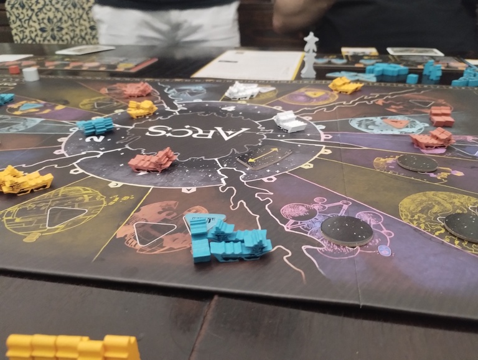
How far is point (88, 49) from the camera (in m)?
0.781
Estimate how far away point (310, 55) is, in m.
0.559
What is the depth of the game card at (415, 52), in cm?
69.4
